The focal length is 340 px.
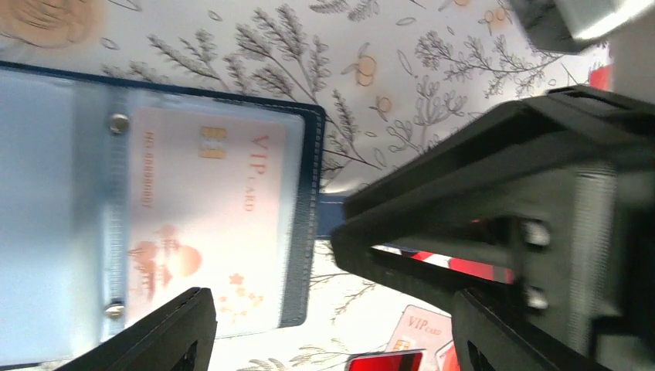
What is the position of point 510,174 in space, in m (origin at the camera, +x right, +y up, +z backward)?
(0.045, 0.003, -0.082)

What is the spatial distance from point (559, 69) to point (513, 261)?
174 mm

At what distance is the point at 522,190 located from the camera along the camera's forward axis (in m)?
0.078

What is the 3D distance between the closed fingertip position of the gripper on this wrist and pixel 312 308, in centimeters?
8.1

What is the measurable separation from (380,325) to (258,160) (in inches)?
4.81

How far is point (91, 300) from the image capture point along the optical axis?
0.388ft

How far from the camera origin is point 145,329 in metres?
0.067

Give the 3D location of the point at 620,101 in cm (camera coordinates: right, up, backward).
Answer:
(8.6, 2.4, -9.8)

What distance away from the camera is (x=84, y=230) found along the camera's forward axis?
0.115 meters

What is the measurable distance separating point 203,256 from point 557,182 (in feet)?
0.386

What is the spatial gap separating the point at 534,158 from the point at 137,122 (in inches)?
4.83

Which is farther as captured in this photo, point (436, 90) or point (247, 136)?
point (436, 90)

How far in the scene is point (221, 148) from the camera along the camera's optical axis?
12.6 centimetres

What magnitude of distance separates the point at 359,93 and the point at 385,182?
4.9 cm

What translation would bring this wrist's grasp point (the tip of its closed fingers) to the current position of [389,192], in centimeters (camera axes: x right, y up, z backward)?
(2.2, 3.1, -3.7)

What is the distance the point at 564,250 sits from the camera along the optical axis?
3.08 inches

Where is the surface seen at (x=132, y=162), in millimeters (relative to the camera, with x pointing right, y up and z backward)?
(-69, 8, -116)

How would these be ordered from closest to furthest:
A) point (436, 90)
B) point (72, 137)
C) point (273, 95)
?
point (72, 137), point (273, 95), point (436, 90)

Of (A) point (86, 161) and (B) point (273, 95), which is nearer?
(A) point (86, 161)

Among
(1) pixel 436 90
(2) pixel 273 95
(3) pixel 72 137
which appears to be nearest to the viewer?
(3) pixel 72 137

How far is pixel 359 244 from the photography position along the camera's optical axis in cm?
11.4

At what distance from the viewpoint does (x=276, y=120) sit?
139 millimetres

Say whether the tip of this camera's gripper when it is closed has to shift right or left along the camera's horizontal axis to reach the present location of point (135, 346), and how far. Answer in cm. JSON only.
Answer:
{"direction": "left", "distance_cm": 3.7}

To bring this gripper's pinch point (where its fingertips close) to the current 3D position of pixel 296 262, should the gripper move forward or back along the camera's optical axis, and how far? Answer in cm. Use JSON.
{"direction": "forward", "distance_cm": 5.7}

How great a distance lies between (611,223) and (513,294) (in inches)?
1.51

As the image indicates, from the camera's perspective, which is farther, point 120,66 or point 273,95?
point 273,95

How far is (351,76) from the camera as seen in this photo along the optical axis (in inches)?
6.01
